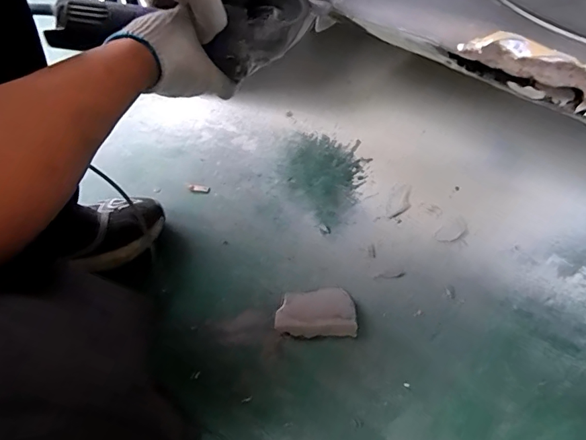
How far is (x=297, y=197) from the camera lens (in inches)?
26.80

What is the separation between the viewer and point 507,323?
1.746 feet

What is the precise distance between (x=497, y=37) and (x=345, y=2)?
6.59 inches

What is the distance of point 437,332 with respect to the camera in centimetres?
52.9

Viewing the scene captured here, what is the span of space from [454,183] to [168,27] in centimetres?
47.2

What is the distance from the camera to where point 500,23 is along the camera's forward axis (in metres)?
0.381

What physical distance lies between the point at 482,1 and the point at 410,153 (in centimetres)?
34.9

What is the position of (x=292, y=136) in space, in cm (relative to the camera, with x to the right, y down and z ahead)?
(-0.1, -15.1, 77.0)

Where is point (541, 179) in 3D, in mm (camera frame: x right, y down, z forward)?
(391, -63, 671)

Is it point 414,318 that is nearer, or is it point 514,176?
point 414,318

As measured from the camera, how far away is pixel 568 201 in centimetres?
63.8

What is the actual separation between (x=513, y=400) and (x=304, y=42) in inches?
28.88

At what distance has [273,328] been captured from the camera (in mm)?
545

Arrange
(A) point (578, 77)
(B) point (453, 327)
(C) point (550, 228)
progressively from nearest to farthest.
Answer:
1. (A) point (578, 77)
2. (B) point (453, 327)
3. (C) point (550, 228)

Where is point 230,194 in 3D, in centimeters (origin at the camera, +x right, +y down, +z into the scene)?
(-10.3, -4.1, 69.8)

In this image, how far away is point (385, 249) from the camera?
61.0 cm

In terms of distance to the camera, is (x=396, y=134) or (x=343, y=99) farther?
(x=343, y=99)

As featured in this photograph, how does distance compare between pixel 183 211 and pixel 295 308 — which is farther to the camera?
pixel 183 211

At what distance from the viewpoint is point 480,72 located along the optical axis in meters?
0.450

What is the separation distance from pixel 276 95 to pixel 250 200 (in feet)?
0.868

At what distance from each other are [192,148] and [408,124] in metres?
0.387

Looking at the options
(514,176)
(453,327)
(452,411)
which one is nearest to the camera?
(452,411)

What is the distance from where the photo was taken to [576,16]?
338 millimetres
